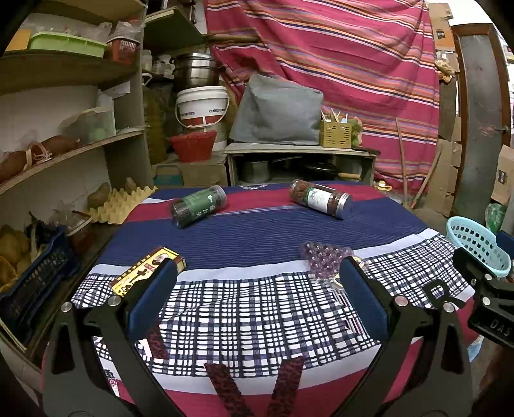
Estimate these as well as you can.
1. Suppose a straight sweep across the picture passes the metal-lidded jar seen at (x=321, y=199) and then the green-labelled jar seen at (x=198, y=205). Does it end on the left or right side?
left
2. If the photo is rotated 180 degrees, on which side of the green-labelled jar seen at (x=198, y=205) does the metal-lidded jar seen at (x=321, y=199) appear, right or left?
left
3. Which vertical rule-of-thirds line is the yellow box seen at (x=145, y=269) nearer to: right or left?
left
